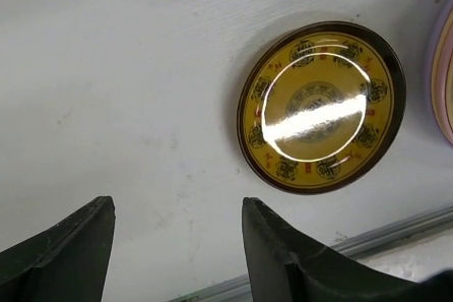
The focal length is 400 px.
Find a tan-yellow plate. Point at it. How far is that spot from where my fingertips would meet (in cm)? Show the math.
Where the fingertips would meet: pixel (175, 205), depth ≈ 14.9 cm
Tan-yellow plate: pixel (322, 105), depth ≈ 34.6 cm
Forward = object depth - fingertip depth = 34.6 - 14.9 = 19.7 cm
Right of the fingertips ≈ 12.1 cm
Down from the fingertips ≈ -6.6 cm
Distance = sqrt(forward^2 + right^2 + down^2) = sqrt(19.7^2 + 12.1^2 + (-6.6)^2) = 24.0 cm
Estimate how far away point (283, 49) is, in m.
0.317
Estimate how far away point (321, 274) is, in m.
0.076
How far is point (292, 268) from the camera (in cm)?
8.0
